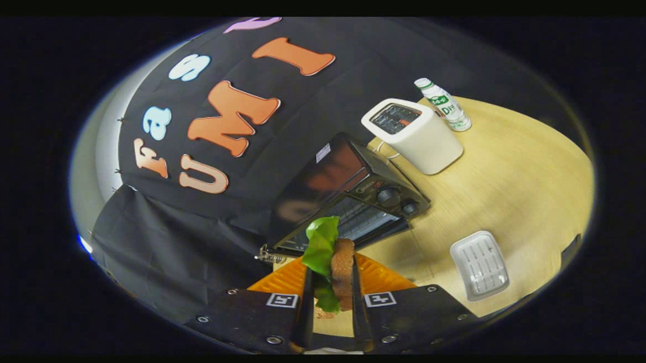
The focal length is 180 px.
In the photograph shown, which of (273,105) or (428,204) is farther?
(273,105)

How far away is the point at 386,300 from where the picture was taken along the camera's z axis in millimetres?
60

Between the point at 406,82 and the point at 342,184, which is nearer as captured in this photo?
the point at 342,184

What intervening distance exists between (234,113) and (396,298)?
2.341 feet

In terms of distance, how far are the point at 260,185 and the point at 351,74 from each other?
2.234 ft

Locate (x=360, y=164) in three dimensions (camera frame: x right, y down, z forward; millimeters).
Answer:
(57, -30, 270)

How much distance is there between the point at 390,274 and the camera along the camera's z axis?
92mm

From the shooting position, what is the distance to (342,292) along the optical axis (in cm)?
10.6

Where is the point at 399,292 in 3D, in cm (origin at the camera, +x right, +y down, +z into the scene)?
(3.6, 6.0, 6.5)

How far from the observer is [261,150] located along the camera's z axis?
705 mm

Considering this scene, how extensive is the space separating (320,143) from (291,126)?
14.0cm

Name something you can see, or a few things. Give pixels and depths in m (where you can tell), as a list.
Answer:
- food [335,257]
- white pop-up toaster [415,133]: 0.275 m
- white ridged tray [479,265]
- green label [443,104]: 0.299 m
- toaster oven [354,199]

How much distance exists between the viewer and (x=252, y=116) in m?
0.587

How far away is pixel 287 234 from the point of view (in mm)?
344

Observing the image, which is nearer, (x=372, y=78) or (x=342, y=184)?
(x=342, y=184)

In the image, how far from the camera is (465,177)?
0.280m

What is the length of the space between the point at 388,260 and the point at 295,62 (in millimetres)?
690

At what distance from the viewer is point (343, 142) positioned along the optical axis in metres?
0.370
